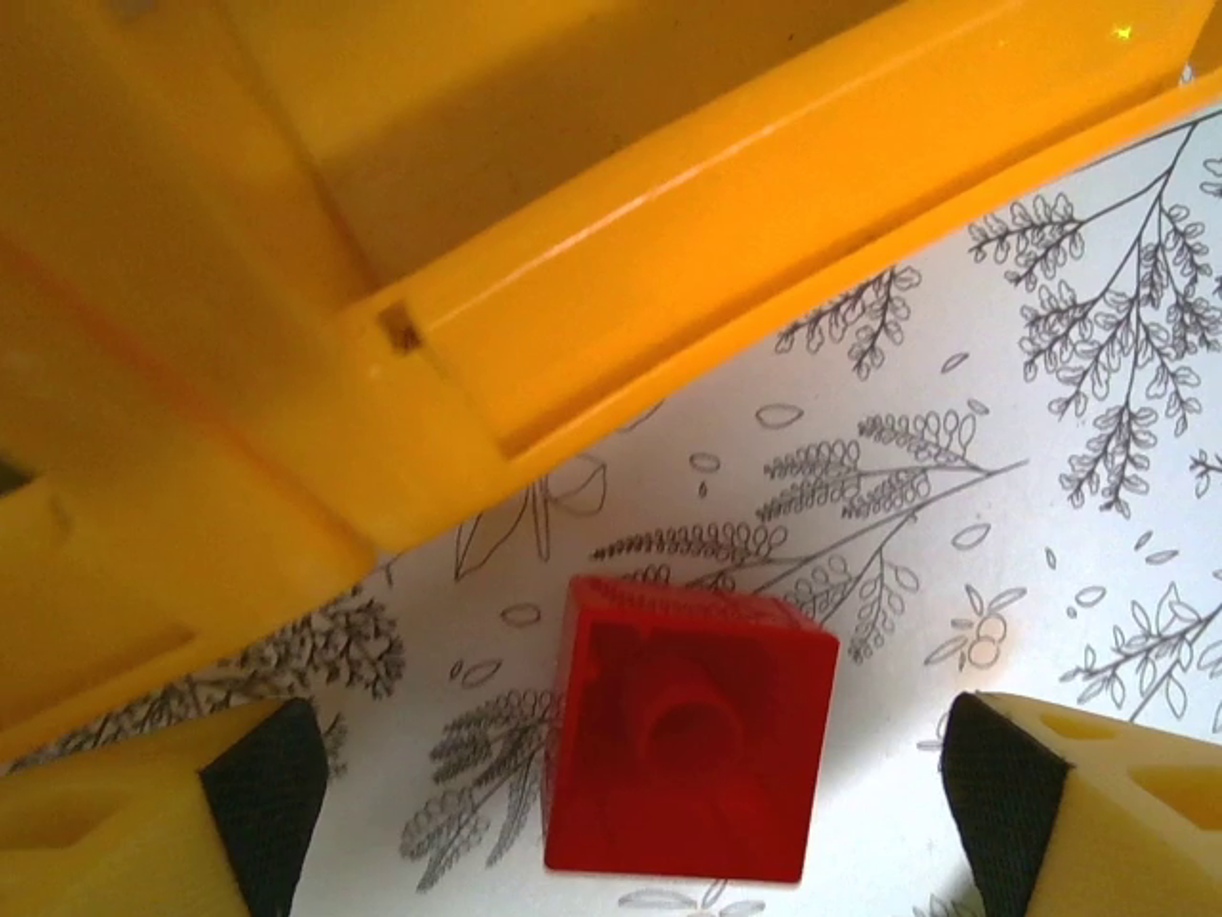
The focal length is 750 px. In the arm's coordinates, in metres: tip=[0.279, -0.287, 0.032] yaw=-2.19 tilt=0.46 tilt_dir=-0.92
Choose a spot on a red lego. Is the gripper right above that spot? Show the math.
Red lego: at (697, 692)
Going straight down, the gripper lands at: (631, 731)
Offset right in the picture ≈ 0.007 m
Offset up in the picture ≈ 0.006 m
Picture right, in the arm's axes = (cos(yaw), sin(yaw)) = (cos(-2.19), sin(-2.19)) = (-0.580, -0.814)
Picture up, in the arm's axes = (-sin(yaw), cos(yaw)) = (0.814, -0.580)
Move = offset right × picture right + offset up × picture up = 0.007 × (-0.580, -0.814) + 0.006 × (0.814, -0.580) = (0.001, -0.009) m
Target = tip + move = (0.279, -0.287) + (0.001, -0.009) = (0.280, -0.296) m
Distance to move = √(0.001² + (-0.009)²) = 0.009 m
Lined up (within 0.02 m)? 0.009 < 0.02, so yes
